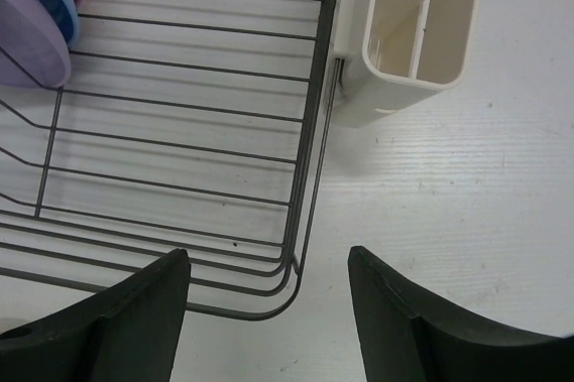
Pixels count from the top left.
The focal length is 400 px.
How far must the jaws travel forward to reach the level of the cream plastic utensil cup, in centimeters?
Roughly 11.3 cm.
